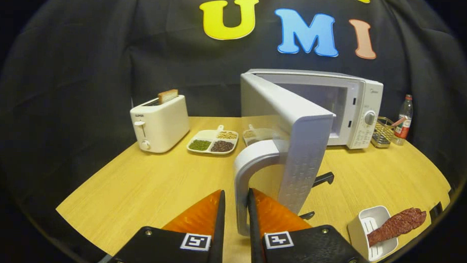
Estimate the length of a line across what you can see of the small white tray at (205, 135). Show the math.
Actual size ≈ 16.1 cm
Edges: (192, 137), (237, 141)
Size in the image = sqrt((237 - 192)^2 + (141 - 137)^2) = 45 px
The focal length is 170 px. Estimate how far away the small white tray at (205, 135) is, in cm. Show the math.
Depth = focal length * actual size / size in the image = 170 * 16.1 / 45 = 60.8 cm
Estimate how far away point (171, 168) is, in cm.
40.3
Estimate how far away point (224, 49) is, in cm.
75.2
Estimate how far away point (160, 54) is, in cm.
75.7
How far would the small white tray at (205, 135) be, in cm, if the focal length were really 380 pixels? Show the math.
Depth = focal length * actual size / size in the image = 380 * 16.1 / 45 = 136.0 cm
